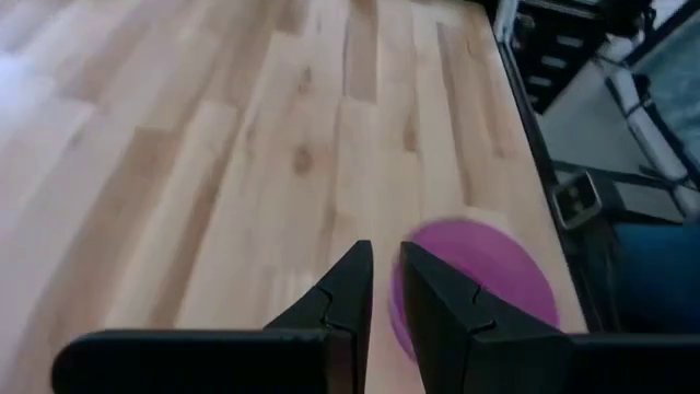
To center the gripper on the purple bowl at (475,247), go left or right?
right
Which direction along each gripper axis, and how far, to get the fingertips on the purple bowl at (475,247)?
89 mm right, 79 mm down, 161 mm forward
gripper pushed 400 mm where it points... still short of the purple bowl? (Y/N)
N
